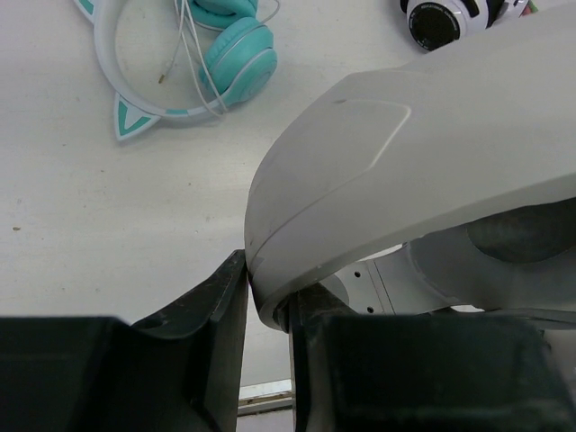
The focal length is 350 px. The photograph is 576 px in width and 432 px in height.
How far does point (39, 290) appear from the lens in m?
0.38

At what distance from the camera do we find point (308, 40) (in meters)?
0.44

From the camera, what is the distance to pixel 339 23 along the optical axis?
447mm

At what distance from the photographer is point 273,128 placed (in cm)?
42.9

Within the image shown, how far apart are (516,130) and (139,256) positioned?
1.288 ft

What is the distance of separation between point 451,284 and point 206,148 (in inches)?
12.19

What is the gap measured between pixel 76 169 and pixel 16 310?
162 mm

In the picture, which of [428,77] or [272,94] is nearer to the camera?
[428,77]

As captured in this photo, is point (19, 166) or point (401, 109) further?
point (19, 166)

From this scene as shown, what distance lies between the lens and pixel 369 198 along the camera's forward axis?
0.08 metres

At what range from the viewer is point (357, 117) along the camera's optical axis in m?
0.10

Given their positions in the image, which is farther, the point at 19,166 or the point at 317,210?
the point at 19,166

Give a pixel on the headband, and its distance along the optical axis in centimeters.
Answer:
(360,172), 8.6 centimeters

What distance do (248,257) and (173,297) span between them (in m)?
0.32

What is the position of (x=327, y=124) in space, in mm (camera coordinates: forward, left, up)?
(105, -14, 28)

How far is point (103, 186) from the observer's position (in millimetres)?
389

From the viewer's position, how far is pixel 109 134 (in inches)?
15.37

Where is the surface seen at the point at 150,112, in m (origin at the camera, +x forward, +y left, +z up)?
(0.370, 0.137, 0.112)
